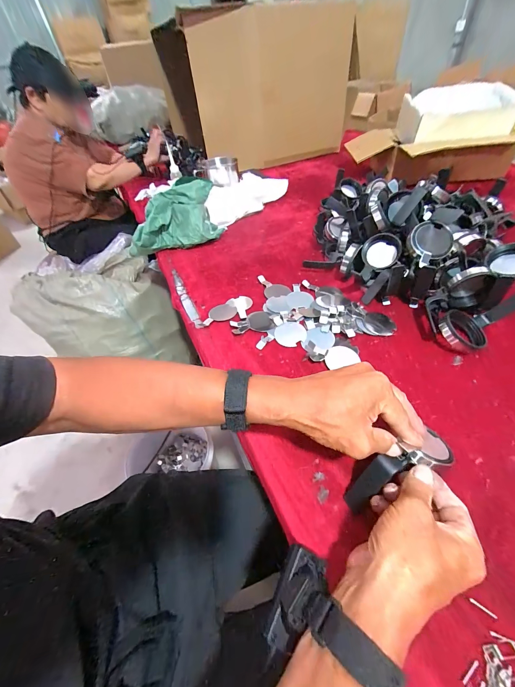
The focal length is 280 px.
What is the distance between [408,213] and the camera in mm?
547

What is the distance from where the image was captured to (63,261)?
48.52 inches

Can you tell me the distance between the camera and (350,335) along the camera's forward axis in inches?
18.63

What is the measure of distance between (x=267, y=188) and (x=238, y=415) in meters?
0.982

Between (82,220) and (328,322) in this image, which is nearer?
(328,322)

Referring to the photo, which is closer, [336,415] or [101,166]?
[336,415]

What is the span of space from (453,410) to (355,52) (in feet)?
4.863

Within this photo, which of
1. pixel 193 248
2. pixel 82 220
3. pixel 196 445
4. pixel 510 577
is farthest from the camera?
pixel 82 220

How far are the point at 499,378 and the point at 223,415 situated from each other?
41.0 cm

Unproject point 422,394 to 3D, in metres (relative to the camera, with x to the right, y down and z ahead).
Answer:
(0.237, 0.074, 0.396)

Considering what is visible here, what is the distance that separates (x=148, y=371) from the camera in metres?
0.300

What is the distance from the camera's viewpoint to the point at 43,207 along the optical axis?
1.263m

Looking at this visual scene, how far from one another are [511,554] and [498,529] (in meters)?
0.022

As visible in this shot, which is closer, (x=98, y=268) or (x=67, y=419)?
(x=67, y=419)

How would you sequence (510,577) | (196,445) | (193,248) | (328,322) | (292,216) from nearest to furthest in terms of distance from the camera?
(510,577) < (328,322) < (193,248) < (292,216) < (196,445)

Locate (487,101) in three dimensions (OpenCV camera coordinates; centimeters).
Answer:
(72.4, -76.0, 86.6)

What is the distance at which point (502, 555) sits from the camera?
26.9 cm

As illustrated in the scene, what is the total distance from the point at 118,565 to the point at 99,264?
1039 mm

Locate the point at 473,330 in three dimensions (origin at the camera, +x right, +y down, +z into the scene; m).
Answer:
(0.353, -0.022, 0.450)

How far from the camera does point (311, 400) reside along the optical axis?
27.0 centimetres

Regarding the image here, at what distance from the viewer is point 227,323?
1.742 feet

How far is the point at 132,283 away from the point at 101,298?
0.371 feet

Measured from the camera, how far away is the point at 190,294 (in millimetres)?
634
